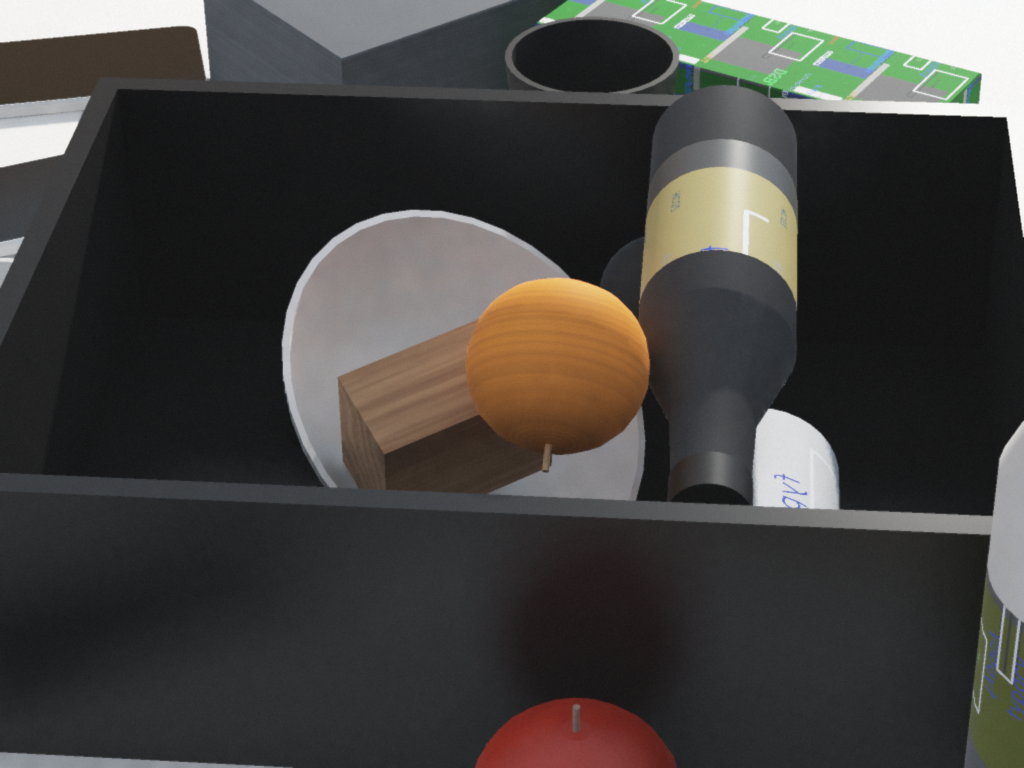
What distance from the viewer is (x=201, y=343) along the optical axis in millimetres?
1175

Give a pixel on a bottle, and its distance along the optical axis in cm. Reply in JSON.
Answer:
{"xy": [719, 283], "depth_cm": 96.2}

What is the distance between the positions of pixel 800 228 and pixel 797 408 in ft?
0.259

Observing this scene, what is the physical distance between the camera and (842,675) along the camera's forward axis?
35.45 inches

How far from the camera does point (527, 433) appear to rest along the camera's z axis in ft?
3.072

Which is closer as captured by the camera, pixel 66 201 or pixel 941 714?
pixel 941 714

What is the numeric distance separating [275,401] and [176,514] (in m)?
0.252

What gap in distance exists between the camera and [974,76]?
123.2 centimetres

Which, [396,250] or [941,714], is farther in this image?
[396,250]

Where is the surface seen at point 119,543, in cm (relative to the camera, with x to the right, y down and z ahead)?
(-13.5, 5.5, 89.6)

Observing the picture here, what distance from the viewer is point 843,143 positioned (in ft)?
3.646

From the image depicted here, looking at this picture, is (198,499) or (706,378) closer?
(198,499)

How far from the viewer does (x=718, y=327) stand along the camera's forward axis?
95.1 cm

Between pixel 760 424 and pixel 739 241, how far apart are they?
0.239ft

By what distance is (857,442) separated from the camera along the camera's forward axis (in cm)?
110.5

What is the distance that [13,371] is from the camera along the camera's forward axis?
981 millimetres

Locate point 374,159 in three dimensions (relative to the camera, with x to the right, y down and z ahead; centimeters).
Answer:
(-6.0, -9.8, 113.6)

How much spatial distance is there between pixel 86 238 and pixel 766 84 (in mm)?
339
